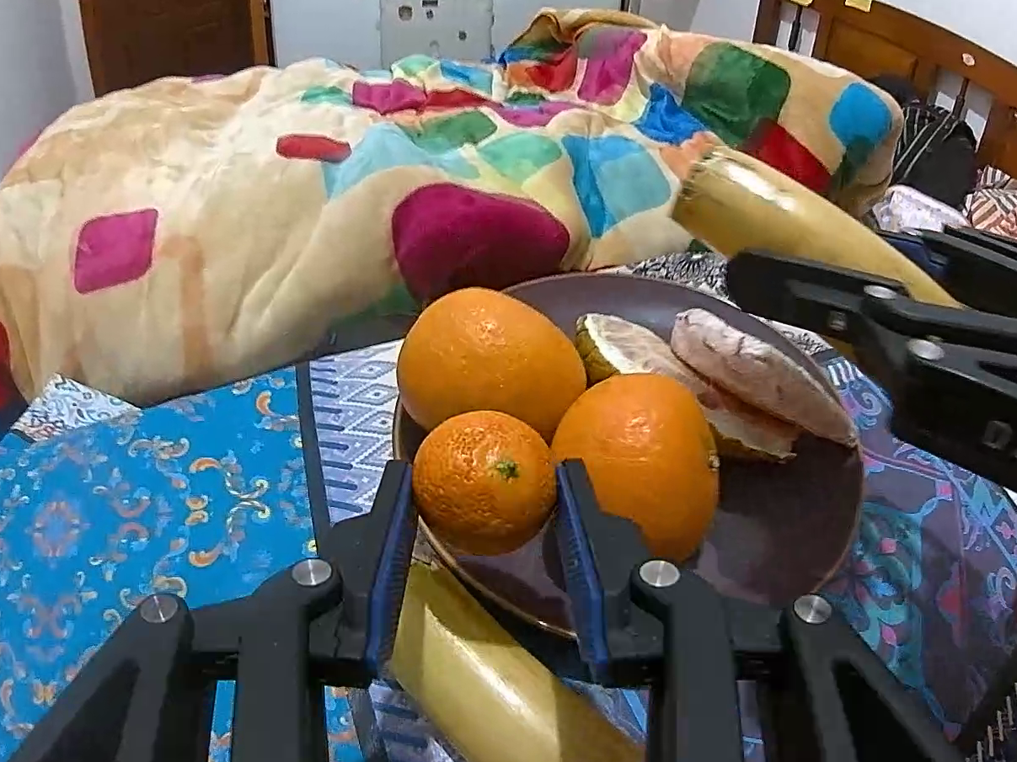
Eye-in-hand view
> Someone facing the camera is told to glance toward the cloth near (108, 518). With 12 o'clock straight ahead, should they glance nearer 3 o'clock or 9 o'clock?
3 o'clock
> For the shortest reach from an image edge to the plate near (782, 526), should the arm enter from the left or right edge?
right
